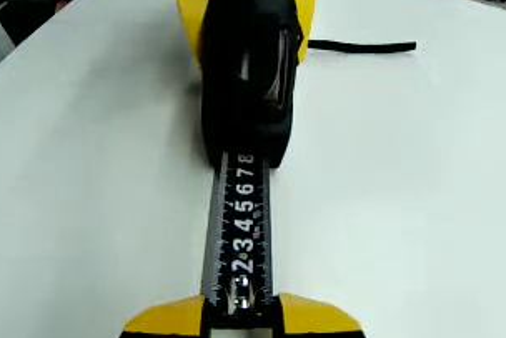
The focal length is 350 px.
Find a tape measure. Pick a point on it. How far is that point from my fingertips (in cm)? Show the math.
Where the fingertips would meet: at (259, 293), depth ~ 12.5 cm
Tape measure: at (238, 290), depth ~ 12.0 cm
Ahead = object depth - fingertip depth = 12.0 - 12.5 = -0.5 cm
Right of the fingertips ~ -0.8 cm
Down from the fingertips ~ -0.4 cm
Straight-line distance = sqrt(ahead**2 + right**2 + down**2) = sqrt((-0.5)**2 + (-0.8)**2 + (-0.4)**2) = 1.0 cm
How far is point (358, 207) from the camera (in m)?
0.165
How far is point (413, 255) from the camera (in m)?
0.143
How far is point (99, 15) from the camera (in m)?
0.346
